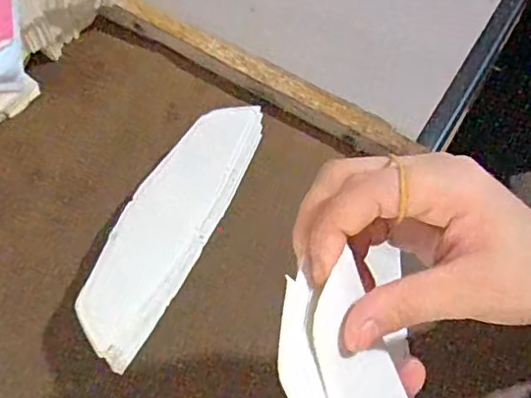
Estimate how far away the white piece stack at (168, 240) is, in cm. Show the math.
Opposite edges: (249, 106), (98, 358)
Actual size: about 19.9 cm
Size in the image = sqrt((249 - 98)^2 + (358 - 106)^2) = 294 px
Focal length: about 580 px
Depth = focal length * actual size / size in the image = 580 * 19.9 / 294 = 39.3 cm
